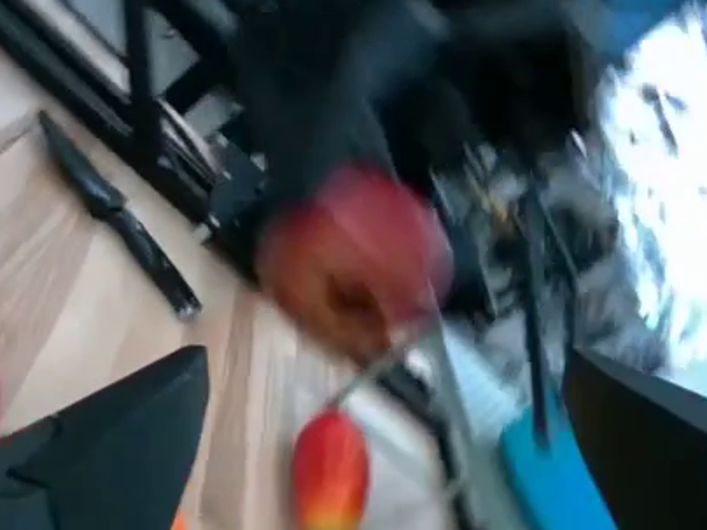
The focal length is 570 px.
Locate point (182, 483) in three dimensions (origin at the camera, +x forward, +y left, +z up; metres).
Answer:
(0.094, 0.029, -0.037)

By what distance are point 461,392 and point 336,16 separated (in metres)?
0.37

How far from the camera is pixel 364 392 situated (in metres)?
0.66

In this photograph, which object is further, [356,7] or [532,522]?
[532,522]

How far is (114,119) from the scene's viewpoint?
50.5cm

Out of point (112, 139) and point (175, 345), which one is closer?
point (175, 345)

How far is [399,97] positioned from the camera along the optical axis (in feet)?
0.68

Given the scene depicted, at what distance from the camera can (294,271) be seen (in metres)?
0.13

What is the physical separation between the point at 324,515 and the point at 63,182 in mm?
312

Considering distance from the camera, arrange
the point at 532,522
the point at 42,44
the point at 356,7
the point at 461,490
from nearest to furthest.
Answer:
the point at 356,7 → the point at 532,522 → the point at 42,44 → the point at 461,490

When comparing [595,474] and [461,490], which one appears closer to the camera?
[595,474]

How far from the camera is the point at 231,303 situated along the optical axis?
526mm

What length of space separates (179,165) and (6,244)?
23.0cm

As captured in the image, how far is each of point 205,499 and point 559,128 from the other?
11.80 inches

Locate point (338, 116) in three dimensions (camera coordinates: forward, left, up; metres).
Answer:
(0.145, 0.004, 0.038)

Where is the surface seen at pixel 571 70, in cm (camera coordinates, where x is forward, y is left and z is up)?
(19.8, -7.4, 6.6)

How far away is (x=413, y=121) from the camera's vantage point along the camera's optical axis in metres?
0.21

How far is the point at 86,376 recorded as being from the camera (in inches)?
13.20

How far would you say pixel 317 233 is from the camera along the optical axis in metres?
0.13

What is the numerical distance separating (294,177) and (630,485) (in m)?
0.09

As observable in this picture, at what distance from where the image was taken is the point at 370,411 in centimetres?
63.5

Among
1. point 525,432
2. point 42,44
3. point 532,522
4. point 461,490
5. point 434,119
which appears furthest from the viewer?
point 461,490

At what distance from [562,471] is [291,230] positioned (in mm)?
328
